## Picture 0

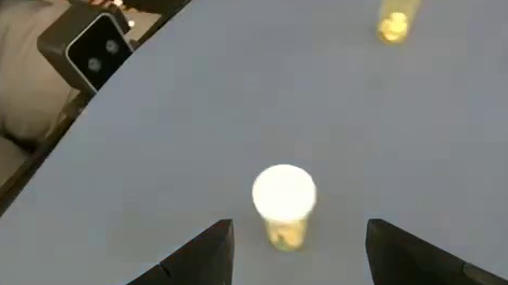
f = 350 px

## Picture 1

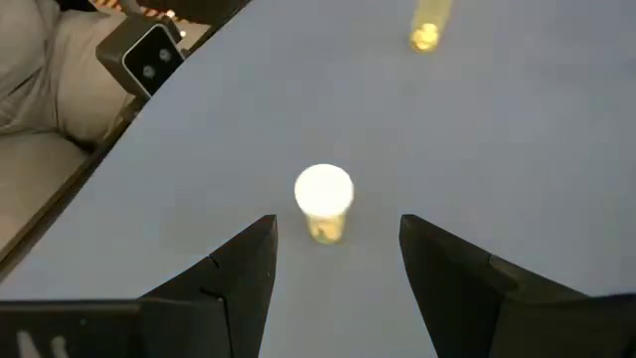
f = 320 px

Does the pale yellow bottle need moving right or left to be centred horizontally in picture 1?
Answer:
Left
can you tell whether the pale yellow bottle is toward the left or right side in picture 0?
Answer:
Right
